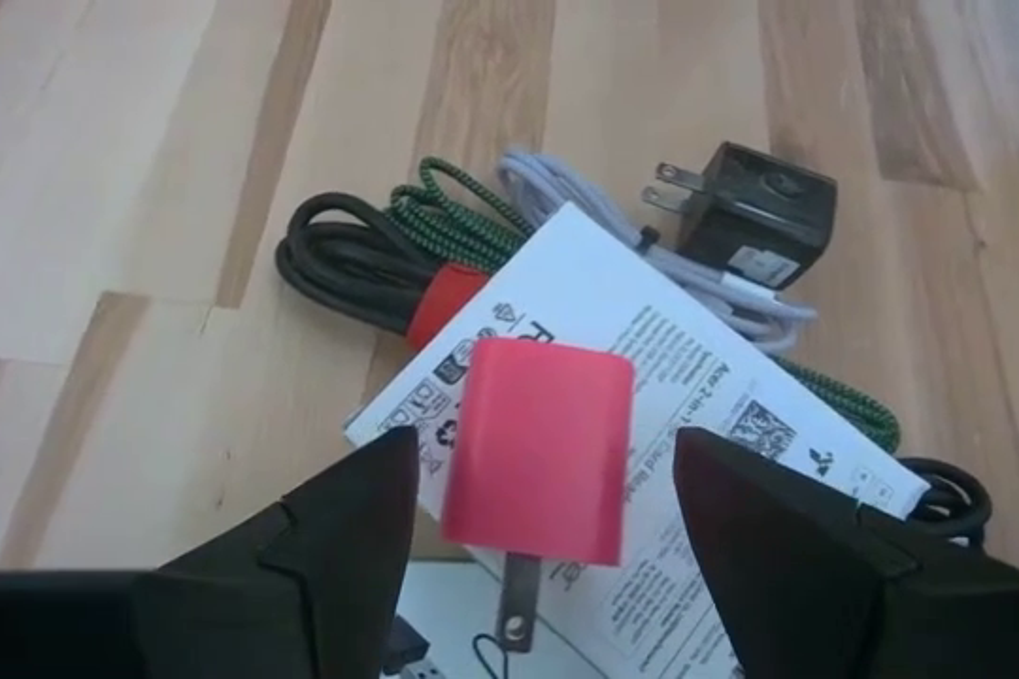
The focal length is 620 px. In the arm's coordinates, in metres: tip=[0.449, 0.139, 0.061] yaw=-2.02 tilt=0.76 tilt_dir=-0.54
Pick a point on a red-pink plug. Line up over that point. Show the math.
Red-pink plug: at (533, 506)
Spot straight below the gripper: (551, 447)
Error right in the picture: about -0.004 m
Error up in the picture: about -0.011 m
Picture right, in the arm's axes = (cos(yaw), sin(yaw)) = (cos(-2.02), sin(-2.02)) = (-0.434, -0.901)
Picture up, in the arm's axes = (-sin(yaw), cos(yaw)) = (0.901, -0.434)
Move = error right * picture right + error up * picture up = -0.004 * (-0.434, -0.901) + (-0.011) * (0.901, -0.434) = (-0.008, 0.008) m
Goal = tip + move = (0.449, 0.139) + (-0.008, 0.008) = (0.441, 0.147) m
Length of the move = sqrt((-0.008)^2 + 0.008^2) = 0.011 m
Already lined up (within 0.02 m)? 0.011 < 0.02, so yes
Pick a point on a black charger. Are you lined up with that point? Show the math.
Black charger: at (759, 208)
Spot straight below the gripper: (551, 447)
Error right in the picture: about 0.074 m
Error up in the picture: about 0.083 m
Picture right, in the arm's axes = (cos(yaw), sin(yaw)) = (cos(-2.02), sin(-2.02)) = (-0.434, -0.901)
Picture up, in the arm's axes = (-sin(yaw), cos(yaw)) = (0.901, -0.434)
Move = error right * picture right + error up * picture up = 0.074 * (-0.434, -0.901) + 0.083 * (0.901, -0.434) = (0.043, -0.103) m
Goal = tip + move = (0.449, 0.139) + (0.043, -0.103) = (0.492, 0.036) m
Length of the move = sqrt(0.043^2 + (-0.103)^2) = 0.112 m
Lined up (within 0.02 m)? 0.112 >= 0.02, so no
